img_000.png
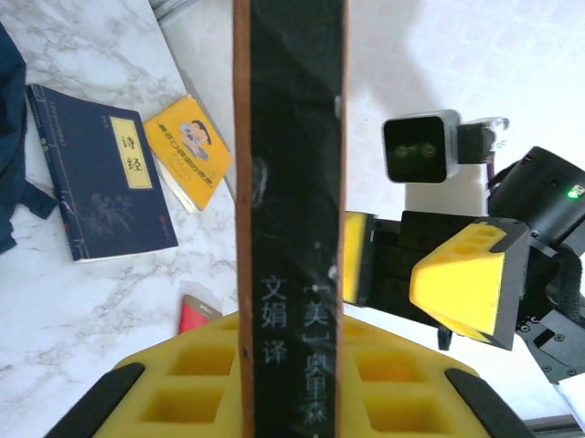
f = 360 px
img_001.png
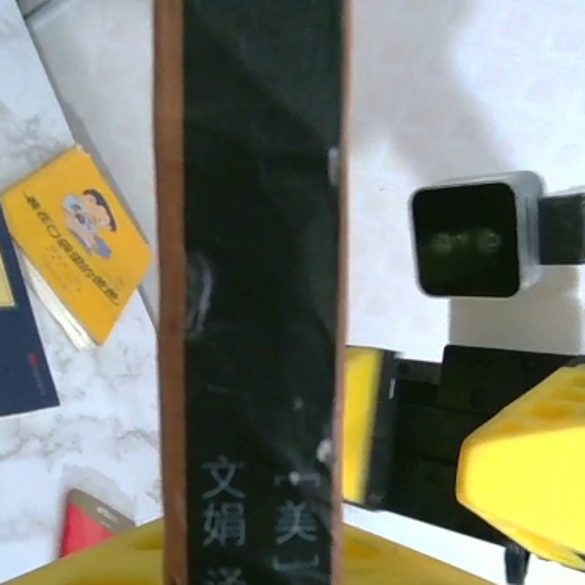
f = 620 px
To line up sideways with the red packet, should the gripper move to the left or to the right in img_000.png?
left
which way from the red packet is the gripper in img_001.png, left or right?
right
